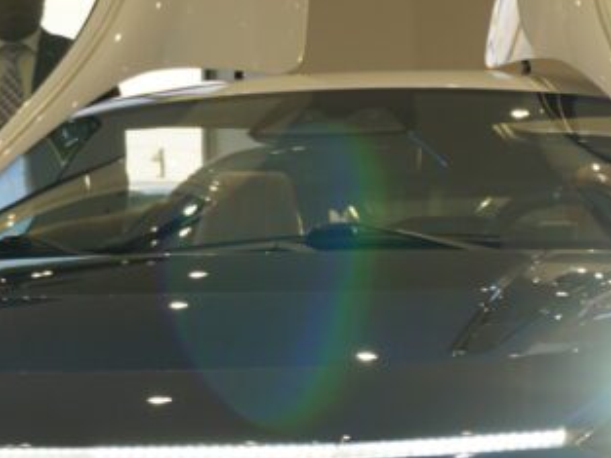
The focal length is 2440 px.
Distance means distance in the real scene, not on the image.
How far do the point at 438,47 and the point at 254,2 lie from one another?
4816 millimetres

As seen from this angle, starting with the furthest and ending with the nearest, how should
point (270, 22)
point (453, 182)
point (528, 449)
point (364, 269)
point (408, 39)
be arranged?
point (408, 39), point (270, 22), point (453, 182), point (364, 269), point (528, 449)

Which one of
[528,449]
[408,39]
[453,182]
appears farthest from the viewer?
[408,39]

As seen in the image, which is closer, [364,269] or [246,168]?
[364,269]

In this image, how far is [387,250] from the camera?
11.5ft

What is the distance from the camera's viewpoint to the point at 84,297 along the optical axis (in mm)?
3260

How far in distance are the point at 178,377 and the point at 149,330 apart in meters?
0.15

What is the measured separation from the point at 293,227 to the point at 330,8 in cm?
566

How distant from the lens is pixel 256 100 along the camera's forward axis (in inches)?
169

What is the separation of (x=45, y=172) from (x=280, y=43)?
65 centimetres

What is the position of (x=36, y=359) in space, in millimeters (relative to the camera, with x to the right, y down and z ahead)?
(-334, 162, 3023)

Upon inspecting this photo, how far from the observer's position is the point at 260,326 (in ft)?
10.1

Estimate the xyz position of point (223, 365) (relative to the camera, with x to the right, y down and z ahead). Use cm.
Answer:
(-10, 17, 297)

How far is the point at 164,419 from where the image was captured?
285 centimetres

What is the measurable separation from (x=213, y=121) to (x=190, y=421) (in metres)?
1.45

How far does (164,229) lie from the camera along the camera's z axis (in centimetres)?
386

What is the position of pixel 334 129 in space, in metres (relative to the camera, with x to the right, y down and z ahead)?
(0.05, -0.17, 4.13)

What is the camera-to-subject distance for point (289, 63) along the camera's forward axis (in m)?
4.68

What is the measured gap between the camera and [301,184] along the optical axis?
13.1 feet

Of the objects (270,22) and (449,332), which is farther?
(270,22)

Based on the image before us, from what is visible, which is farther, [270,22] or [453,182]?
[270,22]

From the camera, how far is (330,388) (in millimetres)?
2888

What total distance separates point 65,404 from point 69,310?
1.01 ft
